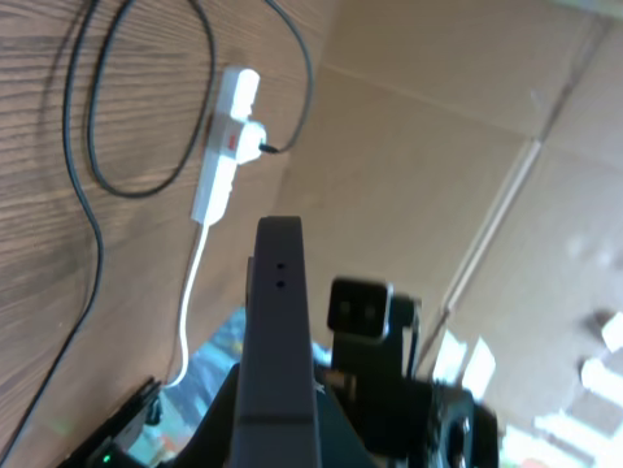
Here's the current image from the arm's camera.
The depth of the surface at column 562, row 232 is 818 millimetres.
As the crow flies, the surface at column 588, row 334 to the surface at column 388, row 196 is 472 millimetres.
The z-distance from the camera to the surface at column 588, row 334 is 858 millimetres.
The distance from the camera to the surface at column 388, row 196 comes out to 883 millimetres.
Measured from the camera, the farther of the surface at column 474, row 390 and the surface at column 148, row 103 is the surface at column 474, row 390.
